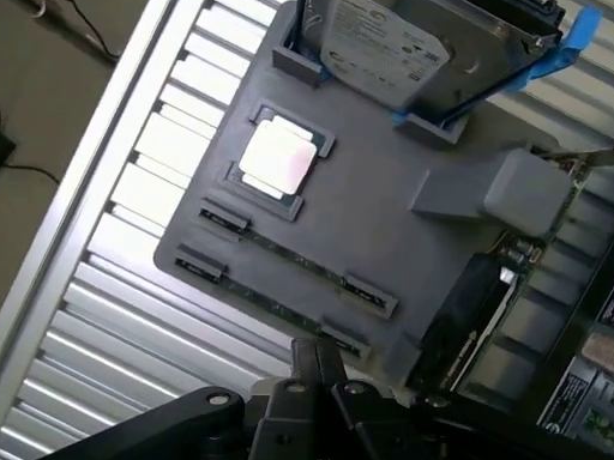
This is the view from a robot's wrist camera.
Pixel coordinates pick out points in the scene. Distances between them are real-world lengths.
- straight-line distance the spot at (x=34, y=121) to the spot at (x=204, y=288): 105cm
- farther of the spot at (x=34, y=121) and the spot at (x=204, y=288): the spot at (x=34, y=121)
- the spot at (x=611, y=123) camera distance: 34cm
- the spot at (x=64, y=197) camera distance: 32cm
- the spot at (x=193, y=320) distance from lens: 33cm
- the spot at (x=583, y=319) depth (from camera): 33cm
